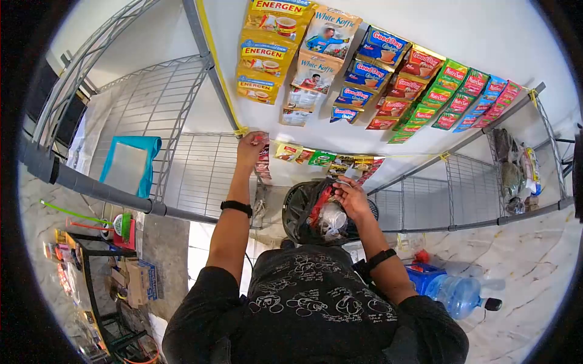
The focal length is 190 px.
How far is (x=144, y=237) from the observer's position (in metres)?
1.25

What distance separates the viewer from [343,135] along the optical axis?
0.67 meters

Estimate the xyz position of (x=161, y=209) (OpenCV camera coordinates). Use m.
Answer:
(-0.222, 0.052, 0.225)

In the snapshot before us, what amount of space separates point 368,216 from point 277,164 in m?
0.72

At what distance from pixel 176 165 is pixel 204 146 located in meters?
0.15

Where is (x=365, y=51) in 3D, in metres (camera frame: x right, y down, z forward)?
(0.114, -0.232, 0.273)

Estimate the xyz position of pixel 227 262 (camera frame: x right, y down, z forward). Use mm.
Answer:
(-152, 173, 325)

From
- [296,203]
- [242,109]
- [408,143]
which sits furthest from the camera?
[296,203]

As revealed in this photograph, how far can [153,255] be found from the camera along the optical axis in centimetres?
120.5

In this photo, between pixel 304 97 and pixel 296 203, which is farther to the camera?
pixel 296 203

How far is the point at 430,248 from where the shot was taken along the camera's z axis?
4.471ft

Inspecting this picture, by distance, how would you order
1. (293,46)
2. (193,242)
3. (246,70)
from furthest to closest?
(193,242) > (246,70) > (293,46)

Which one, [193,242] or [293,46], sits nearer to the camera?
[293,46]

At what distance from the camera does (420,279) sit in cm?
96.4

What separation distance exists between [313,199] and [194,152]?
59.6 cm

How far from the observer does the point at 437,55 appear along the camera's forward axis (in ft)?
0.76

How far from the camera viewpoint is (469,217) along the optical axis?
563mm

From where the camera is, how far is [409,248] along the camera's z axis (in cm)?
141.2

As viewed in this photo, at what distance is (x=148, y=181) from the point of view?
218 millimetres

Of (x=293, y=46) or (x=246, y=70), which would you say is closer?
(x=293, y=46)

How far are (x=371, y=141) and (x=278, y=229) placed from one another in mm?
992

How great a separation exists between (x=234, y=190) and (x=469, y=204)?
3.143 feet

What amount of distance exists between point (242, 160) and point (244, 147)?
0.04 m
